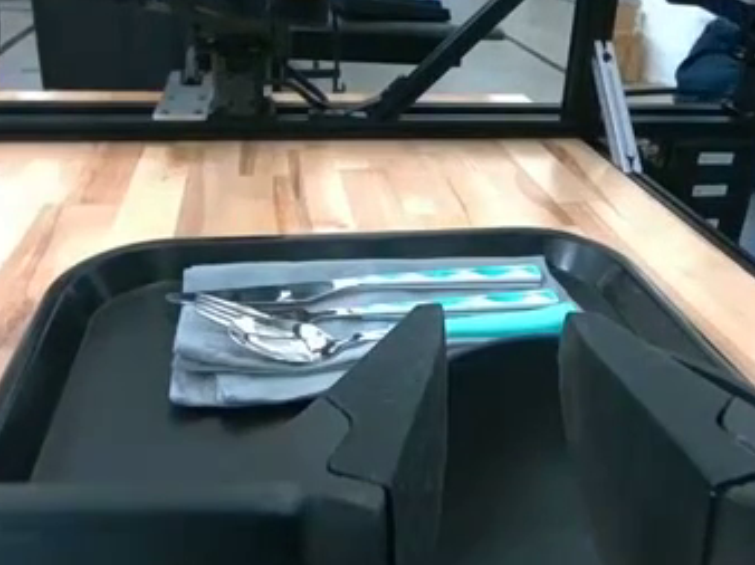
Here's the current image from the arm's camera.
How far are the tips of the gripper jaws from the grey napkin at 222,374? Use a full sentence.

Measured at the fingertips, my distance to the grey napkin at 222,374 is 283mm.

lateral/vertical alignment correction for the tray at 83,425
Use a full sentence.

To point right at the tray, I need to shift 177mm left and 154mm down.

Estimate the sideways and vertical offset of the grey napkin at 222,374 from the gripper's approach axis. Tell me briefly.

You'd move 119mm left and 144mm down.

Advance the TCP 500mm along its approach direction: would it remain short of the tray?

No.

